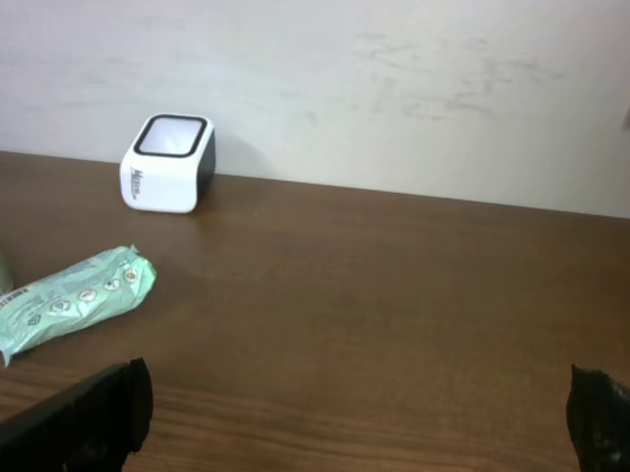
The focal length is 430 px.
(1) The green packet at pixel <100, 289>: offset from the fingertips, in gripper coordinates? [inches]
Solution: Shift 7.8 inches left, 4.2 inches down and 8.3 inches forward.
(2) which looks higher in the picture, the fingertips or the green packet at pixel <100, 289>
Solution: The green packet at pixel <100, 289> is higher in the picture.
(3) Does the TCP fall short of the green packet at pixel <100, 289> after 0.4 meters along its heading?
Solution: nope
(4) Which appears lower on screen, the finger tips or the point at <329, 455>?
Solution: In the image, the point at <329, 455> appears lower than the finger tips.
